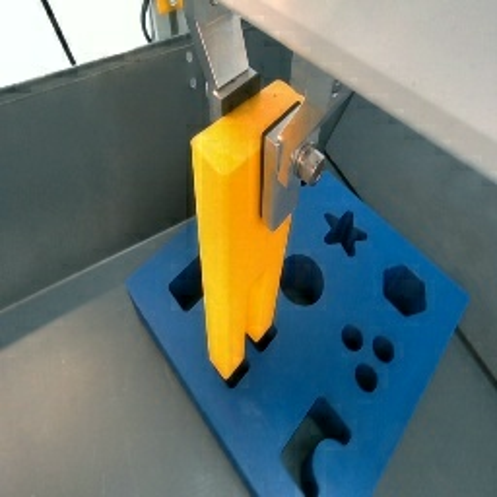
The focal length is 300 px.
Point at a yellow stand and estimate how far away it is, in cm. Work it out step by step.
Position in the image: (241, 261)
Endpoints: (226, 377), (248, 100)
Span in the image = √((248 − 226)² + (377 − 100)²) = 278 px
Actual span ≈ 15.7 cm
Distance = focal length × actual span / span in the image = 300 × 15.7 / 278 = 16.9 cm
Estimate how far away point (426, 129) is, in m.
0.066
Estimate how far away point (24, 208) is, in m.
0.285
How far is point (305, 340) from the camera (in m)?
0.257
